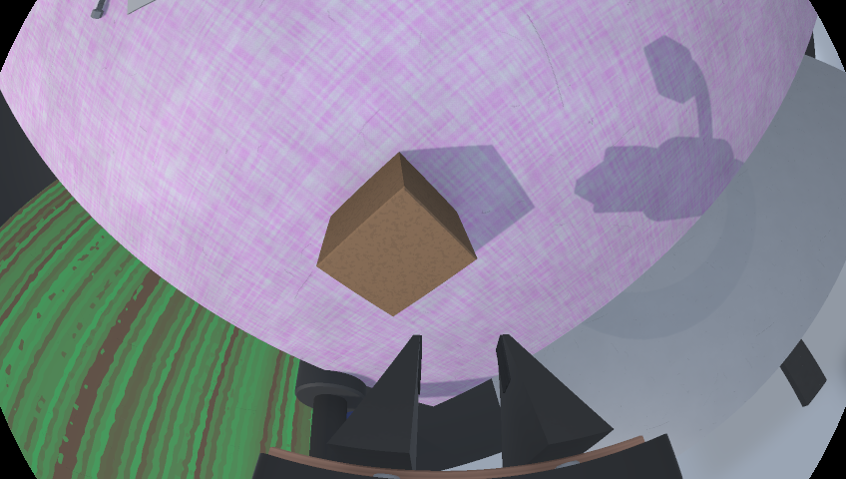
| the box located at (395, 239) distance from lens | 132 millimeters |
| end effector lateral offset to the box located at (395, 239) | 27 millimeters left |
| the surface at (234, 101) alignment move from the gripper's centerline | 125 millimeters left and 78 millimeters up |
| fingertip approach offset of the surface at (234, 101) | 87 millimeters |
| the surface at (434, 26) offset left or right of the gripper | 10 millimeters left |
